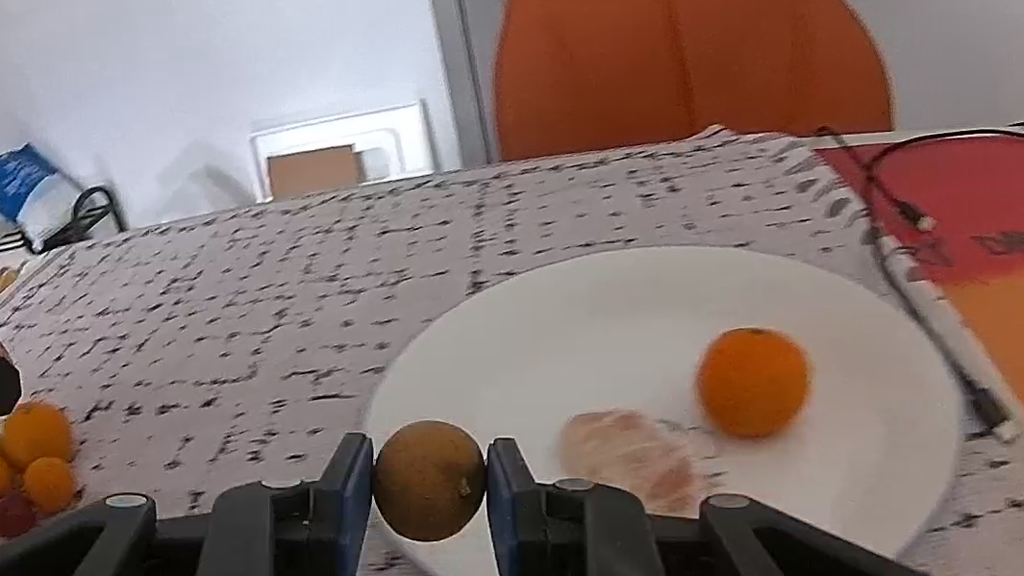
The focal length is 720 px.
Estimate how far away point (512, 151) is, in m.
0.722
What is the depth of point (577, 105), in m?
0.739
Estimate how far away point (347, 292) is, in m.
0.416
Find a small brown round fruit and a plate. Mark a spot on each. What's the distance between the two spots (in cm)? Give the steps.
Small brown round fruit: pixel (430, 481), depth ≈ 12.2 cm
Plate: pixel (608, 320), depth ≈ 30.3 cm
Offset in the image plane ≈ 7.7 cm
Depth offset = 30.3 - 12.2 = 18.1 cm
Straight-line distance = sqrt(offset in the image plane^2 + depth offset^2) = sqrt(7.7^2 + 18.1^2) = 19.7 cm
